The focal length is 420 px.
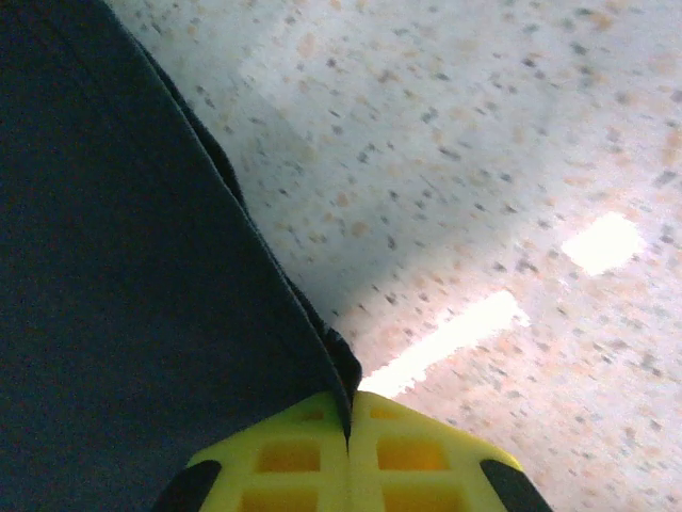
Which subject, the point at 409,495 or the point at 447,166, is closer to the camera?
the point at 409,495

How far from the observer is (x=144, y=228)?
4.26 inches

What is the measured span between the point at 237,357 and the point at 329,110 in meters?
0.070

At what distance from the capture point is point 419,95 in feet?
0.329

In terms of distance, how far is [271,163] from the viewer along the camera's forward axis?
0.112m

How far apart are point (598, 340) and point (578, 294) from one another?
0.051ft

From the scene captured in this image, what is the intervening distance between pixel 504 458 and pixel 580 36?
88 millimetres

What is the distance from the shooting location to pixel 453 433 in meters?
0.071

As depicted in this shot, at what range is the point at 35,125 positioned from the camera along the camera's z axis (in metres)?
0.103

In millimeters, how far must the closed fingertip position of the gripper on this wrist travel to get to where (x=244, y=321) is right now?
38

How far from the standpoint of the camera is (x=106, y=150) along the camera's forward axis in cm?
10.3

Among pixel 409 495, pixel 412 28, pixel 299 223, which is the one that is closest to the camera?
pixel 409 495

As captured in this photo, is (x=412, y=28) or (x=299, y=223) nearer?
(x=412, y=28)

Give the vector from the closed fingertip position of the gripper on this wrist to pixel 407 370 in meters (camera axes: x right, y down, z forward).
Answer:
(0.019, -0.001, 0.035)

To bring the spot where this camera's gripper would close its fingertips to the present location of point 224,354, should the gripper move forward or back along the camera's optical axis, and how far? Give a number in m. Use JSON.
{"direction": "forward", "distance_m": 0.022}

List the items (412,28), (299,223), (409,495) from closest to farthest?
(409,495)
(412,28)
(299,223)

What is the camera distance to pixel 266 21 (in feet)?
0.327

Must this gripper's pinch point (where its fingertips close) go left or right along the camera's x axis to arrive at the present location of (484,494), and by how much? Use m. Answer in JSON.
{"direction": "right", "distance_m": 0.017}

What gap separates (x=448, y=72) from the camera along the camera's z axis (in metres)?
0.097

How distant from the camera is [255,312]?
0.109 meters

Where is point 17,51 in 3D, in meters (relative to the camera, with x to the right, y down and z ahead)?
(-0.077, -0.049, 0.098)

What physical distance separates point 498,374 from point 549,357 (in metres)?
0.015

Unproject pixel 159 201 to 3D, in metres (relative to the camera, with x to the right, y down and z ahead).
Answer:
(-0.046, -0.015, 0.105)

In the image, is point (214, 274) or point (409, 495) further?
point (214, 274)

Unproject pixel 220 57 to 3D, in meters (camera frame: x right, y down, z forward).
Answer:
(-0.031, -0.051, 0.104)
